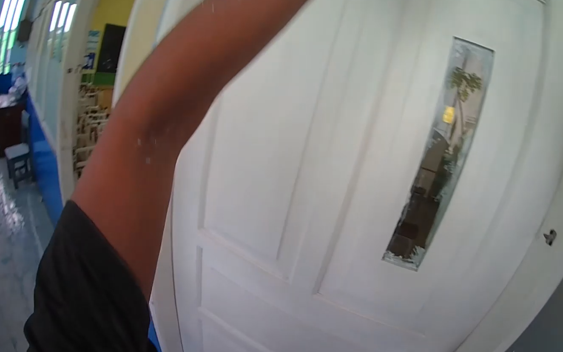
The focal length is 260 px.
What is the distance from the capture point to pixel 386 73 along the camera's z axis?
1.226ft

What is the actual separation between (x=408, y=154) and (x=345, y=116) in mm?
125

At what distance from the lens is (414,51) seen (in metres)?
0.344

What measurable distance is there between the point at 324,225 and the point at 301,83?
0.265 metres

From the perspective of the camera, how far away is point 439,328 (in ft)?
1.301

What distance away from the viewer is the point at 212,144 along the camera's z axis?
58.8 centimetres

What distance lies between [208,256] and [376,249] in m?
0.448

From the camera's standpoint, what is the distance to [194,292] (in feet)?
2.510

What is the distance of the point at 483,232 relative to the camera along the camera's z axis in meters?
0.341

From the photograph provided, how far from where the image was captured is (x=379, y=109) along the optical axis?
15.41 inches

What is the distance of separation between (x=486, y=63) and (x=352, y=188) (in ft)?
1.038

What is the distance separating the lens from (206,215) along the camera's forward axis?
647 mm

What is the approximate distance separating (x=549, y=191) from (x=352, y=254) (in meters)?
0.387

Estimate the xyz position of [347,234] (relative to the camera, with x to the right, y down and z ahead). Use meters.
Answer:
(0.119, 0.109, 0.463)

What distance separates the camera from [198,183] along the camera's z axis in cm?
63.3

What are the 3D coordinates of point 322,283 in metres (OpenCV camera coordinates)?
(0.079, 0.227, 0.515)

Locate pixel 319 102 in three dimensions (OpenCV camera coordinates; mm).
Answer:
(64, -127, 439)
